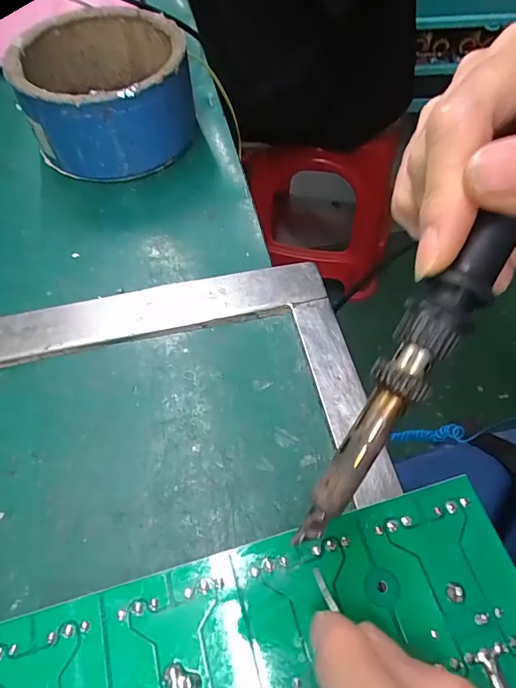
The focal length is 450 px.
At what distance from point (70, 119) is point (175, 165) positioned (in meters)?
0.078

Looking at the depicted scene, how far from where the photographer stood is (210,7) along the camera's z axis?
27.85 inches

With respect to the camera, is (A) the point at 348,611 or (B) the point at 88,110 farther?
(B) the point at 88,110

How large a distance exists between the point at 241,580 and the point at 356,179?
933mm

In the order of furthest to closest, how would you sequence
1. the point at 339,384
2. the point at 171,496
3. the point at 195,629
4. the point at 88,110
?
the point at 88,110 → the point at 339,384 → the point at 171,496 → the point at 195,629

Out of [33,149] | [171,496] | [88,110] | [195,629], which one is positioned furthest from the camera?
[33,149]

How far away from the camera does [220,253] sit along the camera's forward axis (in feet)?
0.978

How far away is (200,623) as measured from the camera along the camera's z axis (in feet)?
0.480

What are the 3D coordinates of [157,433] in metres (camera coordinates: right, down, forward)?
(-0.054, 0.048, 0.240)

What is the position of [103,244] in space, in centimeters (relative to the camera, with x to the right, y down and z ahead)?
(-10.4, -6.7, 30.5)

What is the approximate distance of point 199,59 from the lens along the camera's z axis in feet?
1.290

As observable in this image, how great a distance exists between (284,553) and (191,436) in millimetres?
97

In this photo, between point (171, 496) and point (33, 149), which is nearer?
point (171, 496)

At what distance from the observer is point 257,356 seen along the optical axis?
0.858 feet

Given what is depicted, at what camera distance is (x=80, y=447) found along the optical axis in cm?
23.6

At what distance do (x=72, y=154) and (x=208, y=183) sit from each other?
96 millimetres

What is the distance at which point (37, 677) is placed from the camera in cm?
14.0

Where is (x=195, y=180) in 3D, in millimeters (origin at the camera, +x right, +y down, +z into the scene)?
(-47, -122, 341)

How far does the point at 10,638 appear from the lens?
0.145 m

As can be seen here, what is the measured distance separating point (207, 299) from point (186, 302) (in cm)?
1.3

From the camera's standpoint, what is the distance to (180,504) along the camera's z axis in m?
0.220

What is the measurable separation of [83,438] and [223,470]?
0.254ft

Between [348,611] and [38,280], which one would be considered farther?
[38,280]
